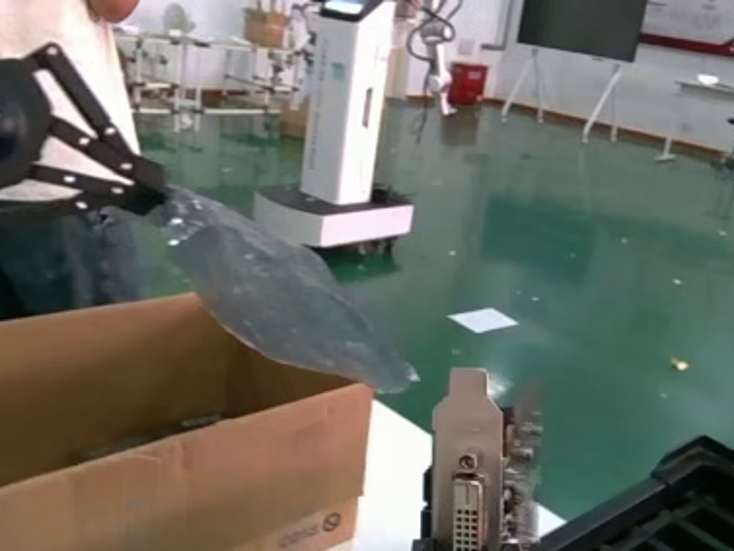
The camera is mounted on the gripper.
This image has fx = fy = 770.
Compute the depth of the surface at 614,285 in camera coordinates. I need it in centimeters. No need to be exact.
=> 368 cm
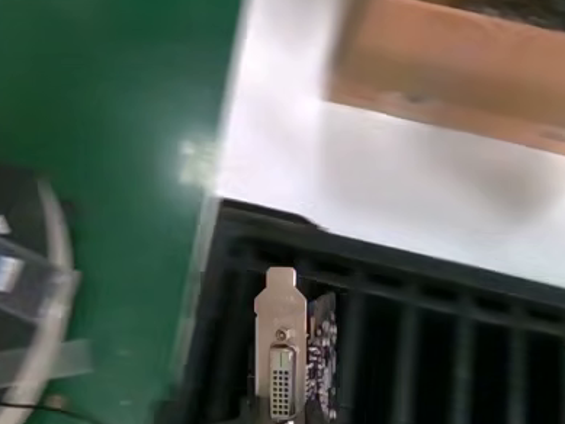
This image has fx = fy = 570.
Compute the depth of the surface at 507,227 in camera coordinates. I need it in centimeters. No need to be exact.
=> 59 cm
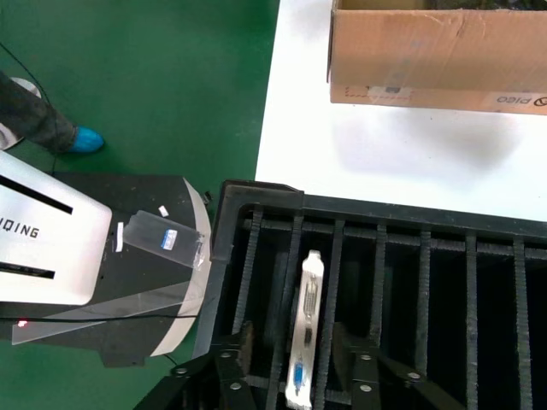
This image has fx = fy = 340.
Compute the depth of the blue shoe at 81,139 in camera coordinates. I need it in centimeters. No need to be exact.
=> 129 cm
